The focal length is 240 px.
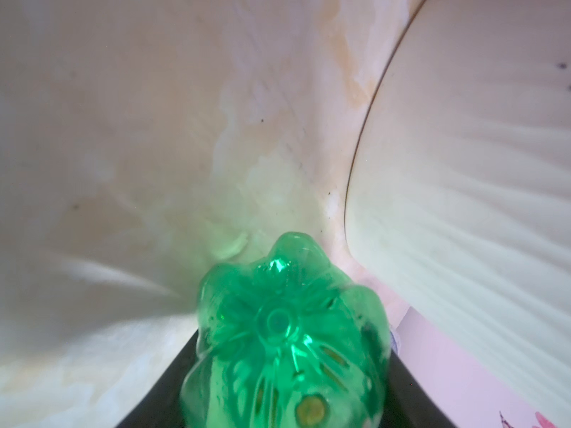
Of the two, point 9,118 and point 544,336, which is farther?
point 544,336

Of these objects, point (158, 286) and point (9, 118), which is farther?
point (158, 286)

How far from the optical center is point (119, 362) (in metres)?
0.09

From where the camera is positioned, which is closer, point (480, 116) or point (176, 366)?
point (176, 366)

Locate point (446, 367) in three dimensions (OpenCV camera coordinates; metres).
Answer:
(0.404, 0.361, 0.622)

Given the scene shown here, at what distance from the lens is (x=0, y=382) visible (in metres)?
0.07

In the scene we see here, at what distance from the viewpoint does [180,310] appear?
97 millimetres

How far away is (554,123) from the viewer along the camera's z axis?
0.256ft

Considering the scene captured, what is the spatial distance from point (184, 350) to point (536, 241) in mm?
121

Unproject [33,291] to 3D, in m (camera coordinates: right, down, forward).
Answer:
(-0.064, 0.018, 0.061)

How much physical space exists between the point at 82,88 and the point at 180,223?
0.139 ft

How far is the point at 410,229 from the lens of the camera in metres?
0.12

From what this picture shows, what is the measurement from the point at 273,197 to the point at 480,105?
3.46 inches

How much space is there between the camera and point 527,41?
8.4 cm

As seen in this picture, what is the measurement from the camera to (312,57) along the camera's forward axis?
86 mm

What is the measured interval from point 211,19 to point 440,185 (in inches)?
4.04

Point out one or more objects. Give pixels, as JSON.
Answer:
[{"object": "blurred green bottle", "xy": [284, 333]}]

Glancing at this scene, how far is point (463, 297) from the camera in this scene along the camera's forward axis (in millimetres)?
112
